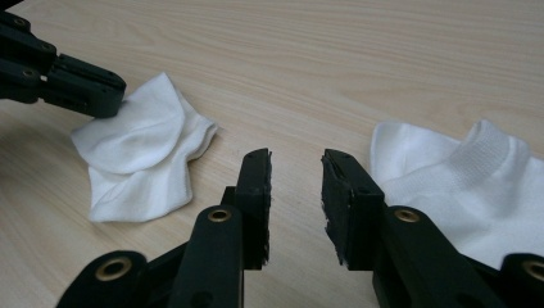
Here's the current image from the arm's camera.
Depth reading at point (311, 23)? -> I'd say 26.8 cm.
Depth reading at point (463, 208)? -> I'd say 13.0 cm.
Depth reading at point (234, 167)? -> I'd say 17.8 cm.
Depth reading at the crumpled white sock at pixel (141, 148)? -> I'd say 18.8 cm.
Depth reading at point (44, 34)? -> I'd say 32.9 cm.
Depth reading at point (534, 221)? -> I'd say 12.2 cm.
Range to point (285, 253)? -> Estimated at 14.2 cm.
